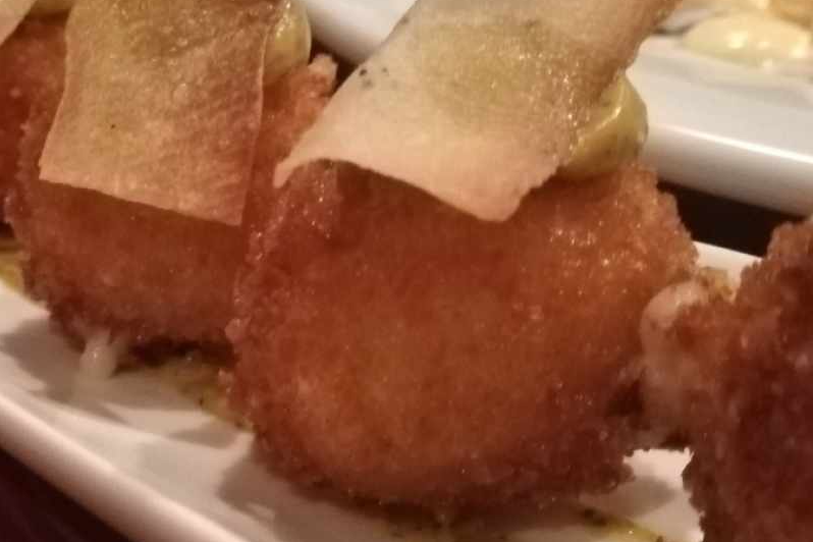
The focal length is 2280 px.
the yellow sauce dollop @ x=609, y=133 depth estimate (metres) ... 0.23
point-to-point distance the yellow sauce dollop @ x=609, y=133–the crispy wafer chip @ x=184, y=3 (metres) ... 0.05
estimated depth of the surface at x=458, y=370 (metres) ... 0.23
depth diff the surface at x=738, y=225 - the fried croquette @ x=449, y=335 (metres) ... 0.06
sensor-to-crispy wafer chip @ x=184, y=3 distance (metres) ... 0.26
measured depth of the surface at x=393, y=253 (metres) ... 0.23
